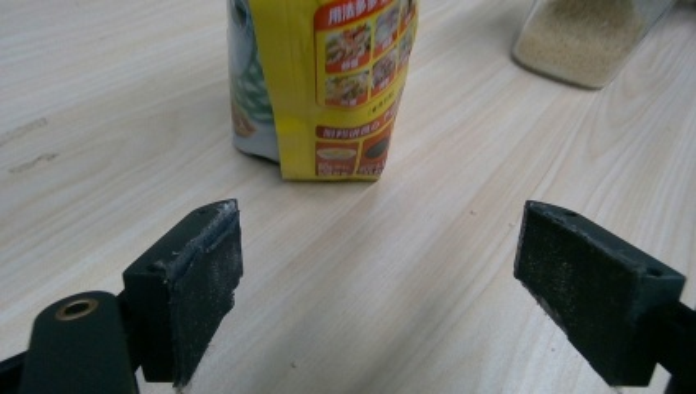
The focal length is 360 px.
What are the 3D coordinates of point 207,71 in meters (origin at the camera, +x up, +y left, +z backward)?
(0.077, 0.086, -0.217)

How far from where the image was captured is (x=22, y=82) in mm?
195

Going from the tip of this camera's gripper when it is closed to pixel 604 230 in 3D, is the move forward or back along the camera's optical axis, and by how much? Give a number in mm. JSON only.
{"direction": "back", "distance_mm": 35}

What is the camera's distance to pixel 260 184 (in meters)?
0.167

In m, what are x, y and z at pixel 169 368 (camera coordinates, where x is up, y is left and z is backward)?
(-0.032, 0.033, -0.066)

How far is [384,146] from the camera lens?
153 mm

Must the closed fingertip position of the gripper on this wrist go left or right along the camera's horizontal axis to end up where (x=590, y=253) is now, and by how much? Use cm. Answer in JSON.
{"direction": "right", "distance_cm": 4.1}

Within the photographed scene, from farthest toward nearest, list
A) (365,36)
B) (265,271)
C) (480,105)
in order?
1. (480,105)
2. (265,271)
3. (365,36)

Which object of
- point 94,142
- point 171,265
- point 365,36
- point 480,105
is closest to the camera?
point 171,265

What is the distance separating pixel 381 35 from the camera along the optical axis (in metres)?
0.107

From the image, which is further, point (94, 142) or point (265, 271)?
point (94, 142)

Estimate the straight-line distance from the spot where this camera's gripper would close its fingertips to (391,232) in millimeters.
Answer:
46

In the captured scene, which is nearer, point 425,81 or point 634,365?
point 634,365

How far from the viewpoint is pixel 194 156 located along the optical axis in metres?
0.174

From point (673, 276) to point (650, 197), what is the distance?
0.162m

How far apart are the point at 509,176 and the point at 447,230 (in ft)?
0.176

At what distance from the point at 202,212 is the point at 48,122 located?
156 millimetres

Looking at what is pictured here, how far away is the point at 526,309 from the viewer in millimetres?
142

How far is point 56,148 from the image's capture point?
169 mm

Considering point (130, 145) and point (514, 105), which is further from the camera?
point (514, 105)

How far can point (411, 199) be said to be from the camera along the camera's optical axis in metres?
0.171

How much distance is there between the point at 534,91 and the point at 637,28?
62mm

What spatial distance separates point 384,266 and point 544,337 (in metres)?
0.066

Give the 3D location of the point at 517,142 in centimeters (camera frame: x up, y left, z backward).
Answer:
(3.2, -9.8, -20.4)

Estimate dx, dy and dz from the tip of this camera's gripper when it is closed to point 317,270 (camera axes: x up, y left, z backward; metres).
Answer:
(-0.022, 0.022, -0.030)

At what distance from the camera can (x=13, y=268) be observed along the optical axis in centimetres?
13.3

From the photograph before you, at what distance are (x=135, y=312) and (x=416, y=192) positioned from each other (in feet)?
0.438
